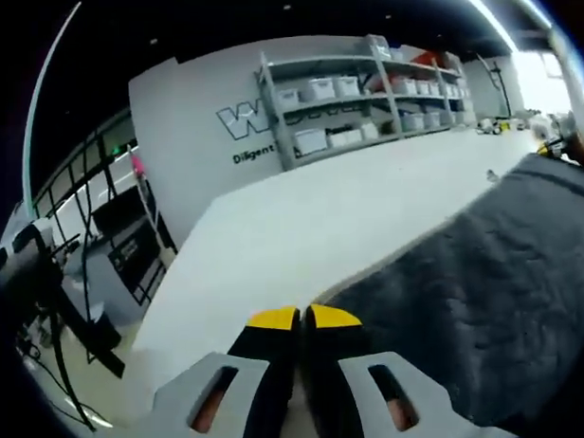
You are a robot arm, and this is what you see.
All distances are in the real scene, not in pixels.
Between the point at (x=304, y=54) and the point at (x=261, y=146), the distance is 1.6 m.
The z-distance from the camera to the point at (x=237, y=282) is 0.2 m.
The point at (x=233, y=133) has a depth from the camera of 2.3 m.
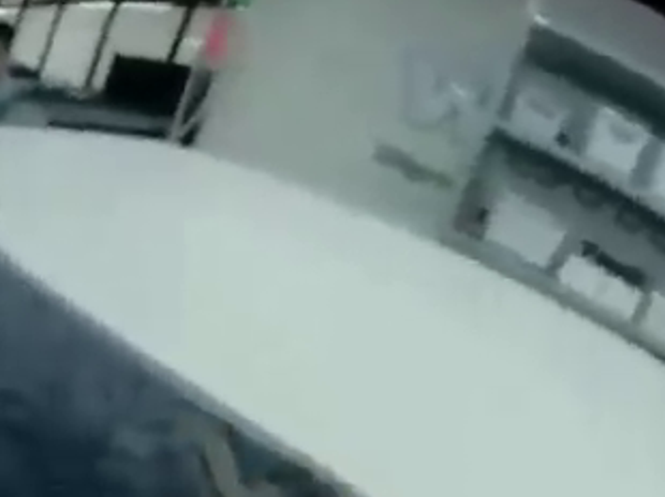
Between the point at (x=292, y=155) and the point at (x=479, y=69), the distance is 1.3 m.
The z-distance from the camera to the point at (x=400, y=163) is 2.7 m.
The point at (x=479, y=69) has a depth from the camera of 2.5 m.
